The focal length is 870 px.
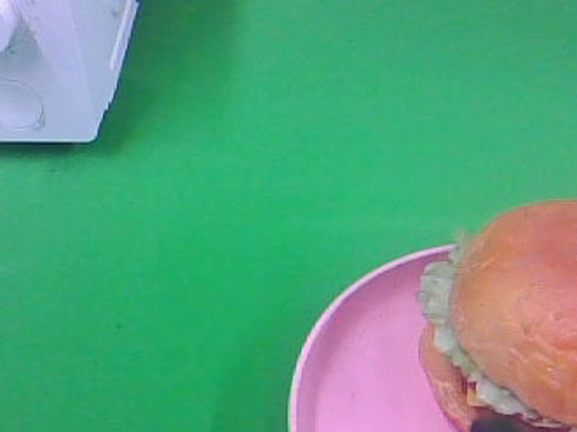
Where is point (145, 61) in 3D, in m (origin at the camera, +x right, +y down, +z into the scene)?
(-0.099, -0.106, 0.600)

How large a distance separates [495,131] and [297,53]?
0.146 m

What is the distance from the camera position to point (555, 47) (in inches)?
23.83

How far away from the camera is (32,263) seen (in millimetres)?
473

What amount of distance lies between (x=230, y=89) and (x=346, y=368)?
0.767 ft

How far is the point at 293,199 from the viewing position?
0.508 m

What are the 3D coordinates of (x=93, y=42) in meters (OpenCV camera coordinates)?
(-0.112, -0.100, 0.500)

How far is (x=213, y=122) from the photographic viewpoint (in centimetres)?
55.5

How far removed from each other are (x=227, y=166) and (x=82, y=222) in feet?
0.308

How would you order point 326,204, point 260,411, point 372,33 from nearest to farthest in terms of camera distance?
point 260,411
point 326,204
point 372,33

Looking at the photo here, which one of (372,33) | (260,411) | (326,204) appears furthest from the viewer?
(372,33)

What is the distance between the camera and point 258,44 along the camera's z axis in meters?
0.613

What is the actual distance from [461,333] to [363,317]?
0.260 ft

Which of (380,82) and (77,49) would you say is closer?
(77,49)

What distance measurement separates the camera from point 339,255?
478mm

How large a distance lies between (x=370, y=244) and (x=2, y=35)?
22.5 cm

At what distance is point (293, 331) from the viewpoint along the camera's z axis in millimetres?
442

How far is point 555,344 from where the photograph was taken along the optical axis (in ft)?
1.097

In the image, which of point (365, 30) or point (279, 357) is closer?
point (279, 357)

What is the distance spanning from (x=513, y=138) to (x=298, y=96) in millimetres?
136

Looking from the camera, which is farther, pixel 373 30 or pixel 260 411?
pixel 373 30

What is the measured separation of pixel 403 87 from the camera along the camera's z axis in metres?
0.577

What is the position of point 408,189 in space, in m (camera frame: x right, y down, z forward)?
(0.069, -0.016, 0.513)
